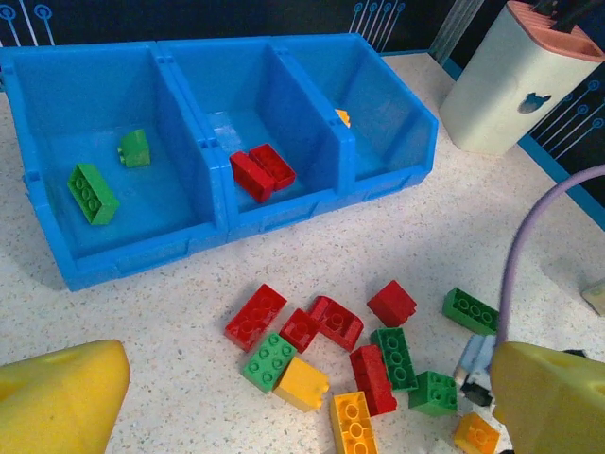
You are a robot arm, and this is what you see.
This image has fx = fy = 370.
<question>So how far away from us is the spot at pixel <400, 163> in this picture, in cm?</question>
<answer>54.9</answer>
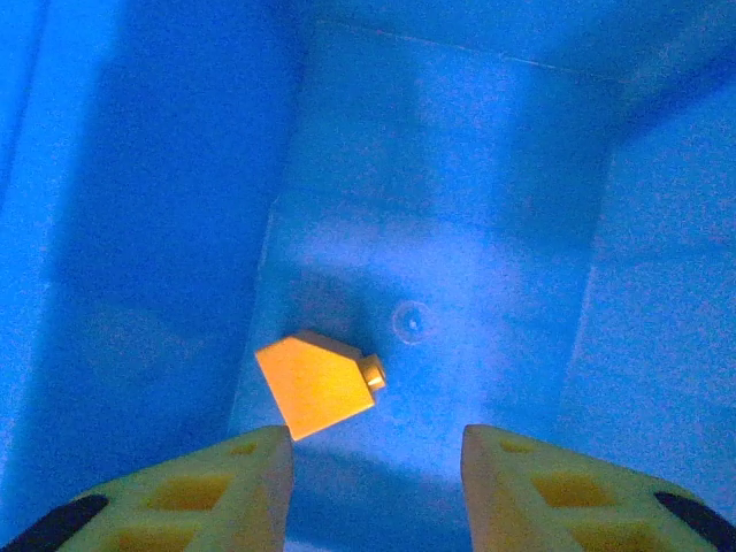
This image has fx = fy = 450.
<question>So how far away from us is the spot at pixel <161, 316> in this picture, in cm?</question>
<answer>10.4</answer>
